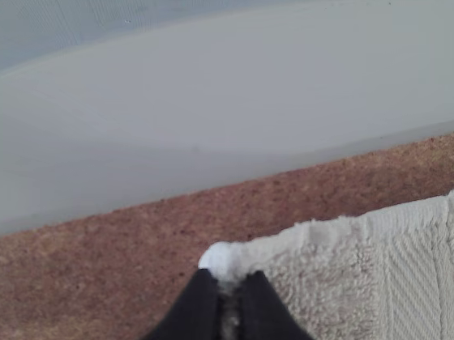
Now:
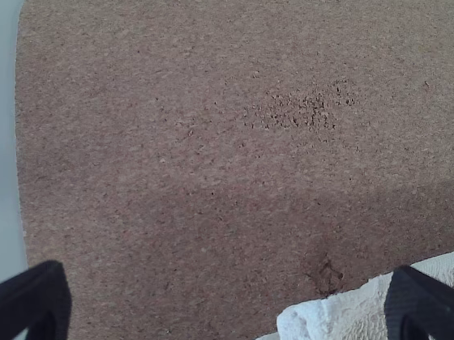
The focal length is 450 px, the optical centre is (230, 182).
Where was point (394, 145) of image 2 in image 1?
out of view
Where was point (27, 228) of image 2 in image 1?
out of view
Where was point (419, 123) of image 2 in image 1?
out of view
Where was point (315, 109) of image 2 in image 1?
out of view
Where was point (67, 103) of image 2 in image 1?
out of view
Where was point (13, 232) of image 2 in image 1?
out of view
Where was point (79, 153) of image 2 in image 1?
out of view
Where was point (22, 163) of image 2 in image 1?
out of view
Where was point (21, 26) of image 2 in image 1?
out of view
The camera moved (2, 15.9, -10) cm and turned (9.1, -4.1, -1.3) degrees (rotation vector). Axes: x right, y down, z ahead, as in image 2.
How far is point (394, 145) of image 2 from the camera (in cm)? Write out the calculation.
Same point in image 1: out of view, so can't triangulate
Depth by eye ≈ 18.4 cm
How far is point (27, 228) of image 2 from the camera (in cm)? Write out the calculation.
Same point in image 1: out of view, so can't triangulate
Depth by eye ≈ 17.1 cm
